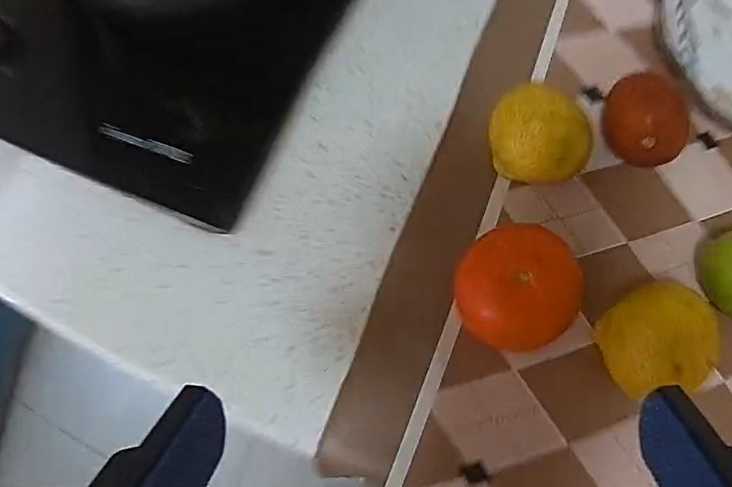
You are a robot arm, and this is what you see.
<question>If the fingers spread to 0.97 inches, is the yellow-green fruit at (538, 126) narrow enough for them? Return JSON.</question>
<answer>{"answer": false}</answer>
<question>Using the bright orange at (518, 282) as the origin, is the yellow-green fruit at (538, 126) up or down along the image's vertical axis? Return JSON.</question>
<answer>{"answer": "up"}</answer>
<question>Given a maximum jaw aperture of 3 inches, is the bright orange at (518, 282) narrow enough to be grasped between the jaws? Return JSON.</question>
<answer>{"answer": true}</answer>
